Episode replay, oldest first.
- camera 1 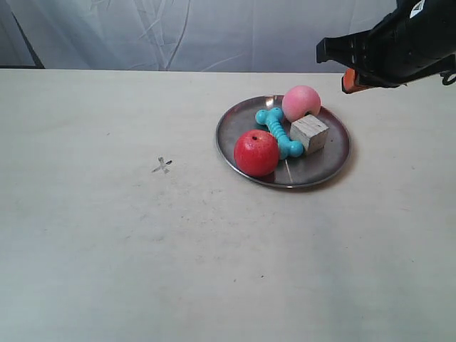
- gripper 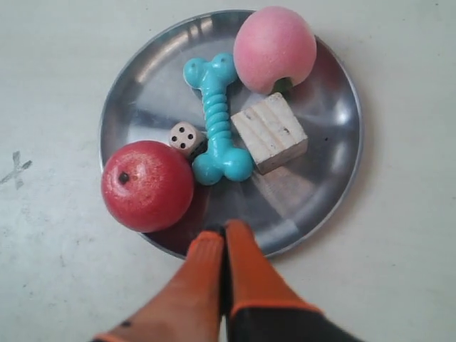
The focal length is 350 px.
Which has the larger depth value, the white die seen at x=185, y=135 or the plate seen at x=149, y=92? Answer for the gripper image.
the plate

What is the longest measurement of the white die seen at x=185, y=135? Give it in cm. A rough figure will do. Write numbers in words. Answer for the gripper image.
four centimetres

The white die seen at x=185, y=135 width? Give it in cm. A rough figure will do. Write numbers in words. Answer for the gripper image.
three centimetres

